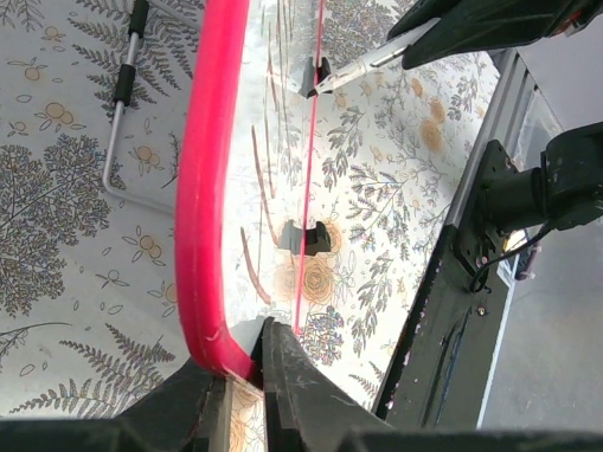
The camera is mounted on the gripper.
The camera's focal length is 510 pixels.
<question>What's the approach-axis offset to the black grip at (140, 11) from the fingertips? No need to be exact.</question>
<answer>28 cm</answer>
<question>Determine the left-right offset of the black grip at (140, 11) from the fingertips. No need to be exact.</question>
<answer>left: 8 cm</answer>
